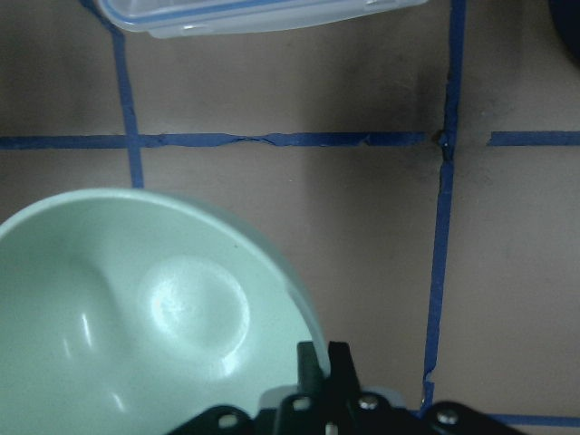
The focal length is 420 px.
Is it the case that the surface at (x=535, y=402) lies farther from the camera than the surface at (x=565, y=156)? Yep
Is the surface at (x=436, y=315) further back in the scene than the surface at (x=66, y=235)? Yep
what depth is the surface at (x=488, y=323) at It's roughly 338 mm from the lens.
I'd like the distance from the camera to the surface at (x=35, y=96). Roughly 321 mm from the viewpoint.
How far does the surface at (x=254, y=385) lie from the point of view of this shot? The depth is 195 mm.
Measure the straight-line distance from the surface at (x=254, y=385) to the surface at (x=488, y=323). Best guess: 226 mm.
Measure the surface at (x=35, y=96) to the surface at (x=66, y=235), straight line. I get 219 mm.
